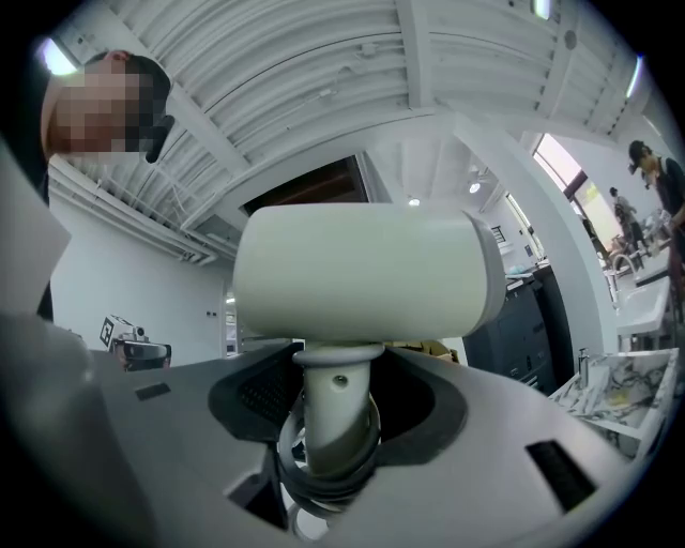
When the point at 198,304 and the point at 384,257 are compared by camera distance, the farther is the point at 198,304.
The range from the camera to the point at 201,354 is 1.73 m.
In camera coordinates, the point at 269,140 has a depth of 1.18 m.
The distance between the lens and the point at 218,194 is 1.26 m.
The actual distance between the point at 384,257 and the point at 275,404 is close to 0.09 m.
The camera sees the point at 275,404 at a depth of 0.06 m.
From the lens, the point at 275,146 is about 1.24 m away.
